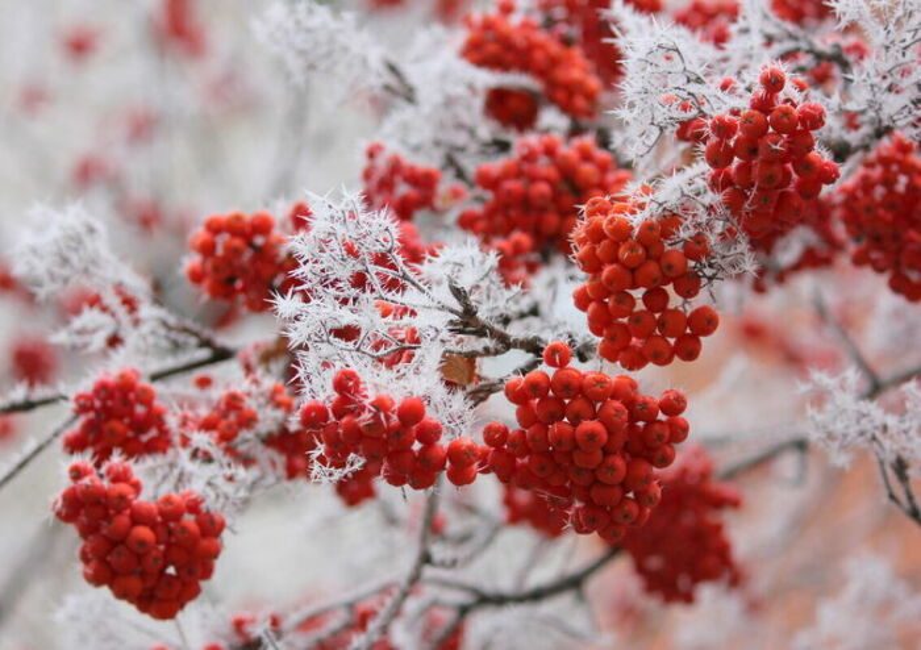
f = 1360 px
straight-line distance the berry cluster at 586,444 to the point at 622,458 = 17 millimeters.
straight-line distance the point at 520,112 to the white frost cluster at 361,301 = 208 millimeters.
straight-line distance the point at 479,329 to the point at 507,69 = 192 millimeters.
